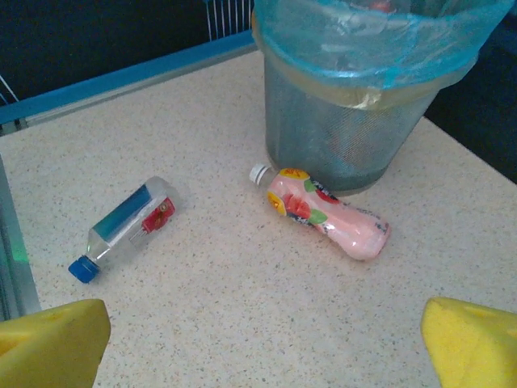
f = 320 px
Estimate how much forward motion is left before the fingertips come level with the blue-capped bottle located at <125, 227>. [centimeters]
27.1 centimeters.

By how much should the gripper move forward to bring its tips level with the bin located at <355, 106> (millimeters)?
270 millimeters.

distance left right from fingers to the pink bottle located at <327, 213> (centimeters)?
Right by 8.6 centimeters.

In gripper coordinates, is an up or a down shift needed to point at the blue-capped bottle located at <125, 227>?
Down.

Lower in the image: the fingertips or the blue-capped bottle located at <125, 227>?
The fingertips.

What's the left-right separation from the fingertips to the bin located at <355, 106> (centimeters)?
Right by 9.8 centimeters.

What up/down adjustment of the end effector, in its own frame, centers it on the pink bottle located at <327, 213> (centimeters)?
Down by 13.1 centimeters.

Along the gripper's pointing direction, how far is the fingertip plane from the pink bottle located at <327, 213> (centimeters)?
29.5 centimeters.

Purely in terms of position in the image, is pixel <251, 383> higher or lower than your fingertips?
Lower.

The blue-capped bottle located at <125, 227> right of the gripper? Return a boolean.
False

